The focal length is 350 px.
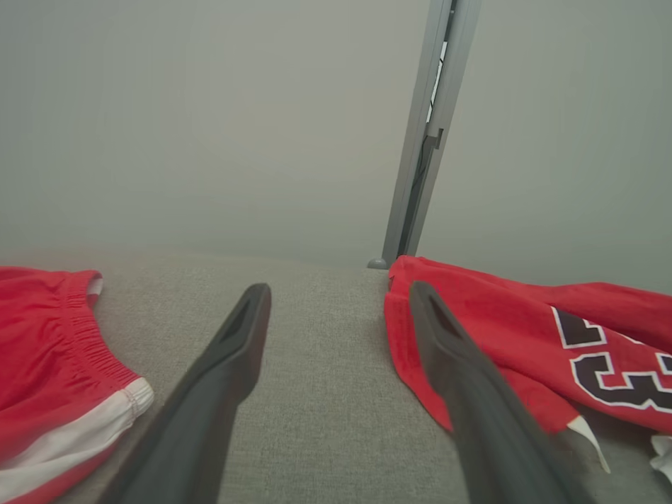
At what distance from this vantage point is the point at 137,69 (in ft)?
1.832

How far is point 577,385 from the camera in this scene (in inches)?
8.21

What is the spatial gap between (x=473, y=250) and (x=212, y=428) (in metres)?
0.693

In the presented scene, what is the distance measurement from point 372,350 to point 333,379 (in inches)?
1.78

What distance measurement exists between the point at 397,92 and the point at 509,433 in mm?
585

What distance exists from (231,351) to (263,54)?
0.578 meters

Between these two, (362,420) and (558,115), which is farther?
(558,115)

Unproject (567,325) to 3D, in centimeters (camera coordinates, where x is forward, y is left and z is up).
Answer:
(24.6, -17.1, -5.5)

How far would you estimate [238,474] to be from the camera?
0.174m

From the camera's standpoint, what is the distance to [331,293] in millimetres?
345

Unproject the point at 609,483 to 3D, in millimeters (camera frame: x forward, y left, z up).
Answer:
(181, -157, -133)

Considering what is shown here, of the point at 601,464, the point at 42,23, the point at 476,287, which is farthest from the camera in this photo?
the point at 42,23

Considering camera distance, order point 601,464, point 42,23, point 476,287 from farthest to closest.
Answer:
point 42,23
point 476,287
point 601,464

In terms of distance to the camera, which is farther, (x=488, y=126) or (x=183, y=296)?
(x=488, y=126)

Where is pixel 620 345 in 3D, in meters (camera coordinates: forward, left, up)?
(0.222, -0.193, -0.063)

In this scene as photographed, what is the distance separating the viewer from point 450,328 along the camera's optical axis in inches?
3.20

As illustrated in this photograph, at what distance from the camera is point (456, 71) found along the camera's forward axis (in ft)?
1.813

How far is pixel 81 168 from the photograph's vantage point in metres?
0.632

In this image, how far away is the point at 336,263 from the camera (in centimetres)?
70.1

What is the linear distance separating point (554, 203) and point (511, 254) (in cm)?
12.2

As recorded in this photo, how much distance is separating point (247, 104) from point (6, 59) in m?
0.396

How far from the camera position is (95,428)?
16.4 cm

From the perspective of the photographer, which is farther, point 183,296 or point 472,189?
point 472,189
